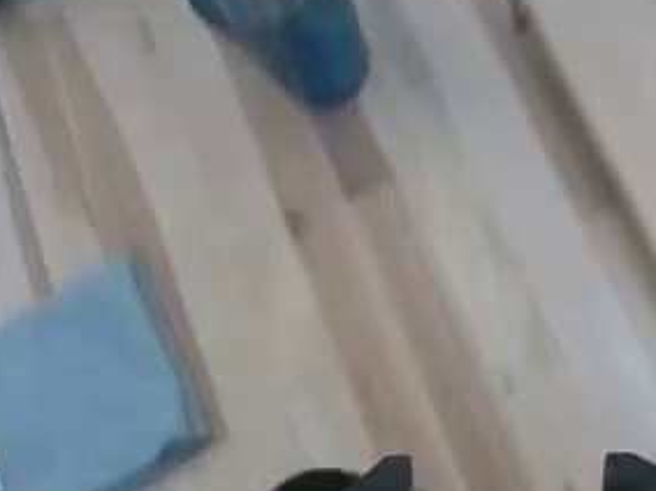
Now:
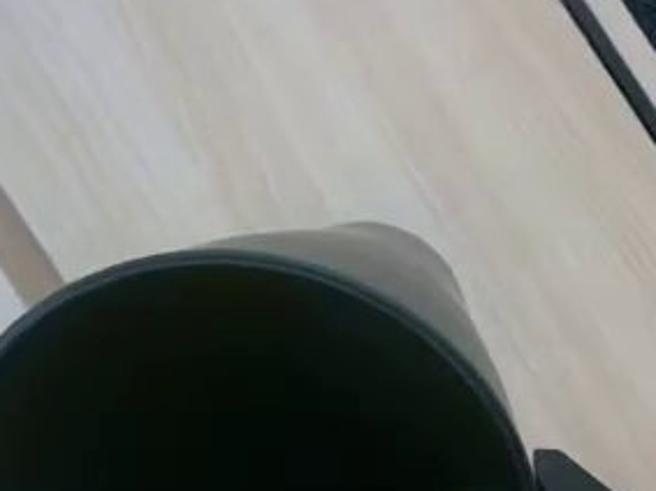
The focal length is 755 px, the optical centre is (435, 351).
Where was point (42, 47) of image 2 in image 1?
[604, 26]
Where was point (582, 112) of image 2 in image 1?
out of view
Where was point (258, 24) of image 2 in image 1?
out of view
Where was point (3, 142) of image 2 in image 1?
[578, 75]
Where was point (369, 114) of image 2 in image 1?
out of view
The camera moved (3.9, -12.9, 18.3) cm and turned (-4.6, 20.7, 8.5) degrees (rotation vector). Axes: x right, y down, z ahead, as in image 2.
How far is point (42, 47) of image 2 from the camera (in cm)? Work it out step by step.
In image 1: (604, 26)
Lens distortion: small
Corrected for the turn = (604, 26) rotated by (4.6, -20.7, -8.5) degrees = (273, -49)
Shift in x = 273 - 42 = 231 px
Pixels from centre = 273 - 435 = -162 px
Depth = (focal length · move right - pixels from centre · move ahead) / shift = (755 · 3.9 - (-162) · 18.3) / 231 = (2944.5 - (-2964.6)) / 231 = 5909.1 / 231 = 25.6 cm
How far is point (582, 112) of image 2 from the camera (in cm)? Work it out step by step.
In image 1: out of view, so can't triangulate
Estimated depth ≈ 27.8 cm
